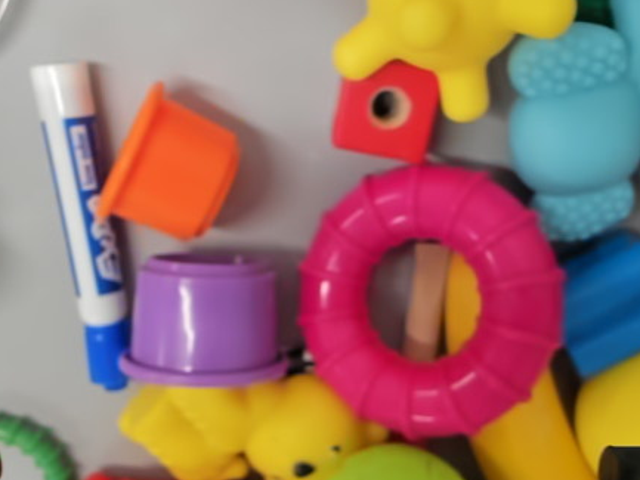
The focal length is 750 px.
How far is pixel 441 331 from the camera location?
0.940ft

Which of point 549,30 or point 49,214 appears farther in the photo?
point 49,214

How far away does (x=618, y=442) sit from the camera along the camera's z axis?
10.12 inches

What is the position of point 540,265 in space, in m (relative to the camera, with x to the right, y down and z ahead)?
(0.069, 0.008, 0.235)

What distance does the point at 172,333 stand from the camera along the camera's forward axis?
0.246m

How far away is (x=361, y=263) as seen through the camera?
10.37 inches

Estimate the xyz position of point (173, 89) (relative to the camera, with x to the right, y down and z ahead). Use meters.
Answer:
(-0.053, -0.054, 0.274)

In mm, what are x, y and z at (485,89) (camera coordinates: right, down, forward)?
(52, -47, 234)

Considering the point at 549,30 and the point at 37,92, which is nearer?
the point at 549,30

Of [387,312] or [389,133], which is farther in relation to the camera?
[387,312]

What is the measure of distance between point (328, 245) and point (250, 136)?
0.170 feet

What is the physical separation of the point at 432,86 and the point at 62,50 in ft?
0.434

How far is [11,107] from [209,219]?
90 mm

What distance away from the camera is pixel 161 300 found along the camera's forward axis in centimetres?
24.8

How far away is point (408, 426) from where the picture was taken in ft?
0.818

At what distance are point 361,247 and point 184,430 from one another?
9.2 centimetres

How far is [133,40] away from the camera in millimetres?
271

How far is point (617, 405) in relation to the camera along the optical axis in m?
0.259

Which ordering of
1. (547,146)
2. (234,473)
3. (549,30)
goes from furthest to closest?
(234,473) > (547,146) > (549,30)

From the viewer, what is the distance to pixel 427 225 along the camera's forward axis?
248 millimetres

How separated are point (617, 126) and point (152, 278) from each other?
6.23 inches

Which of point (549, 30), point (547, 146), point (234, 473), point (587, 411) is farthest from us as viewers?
point (234, 473)

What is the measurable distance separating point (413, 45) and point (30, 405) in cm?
21.2
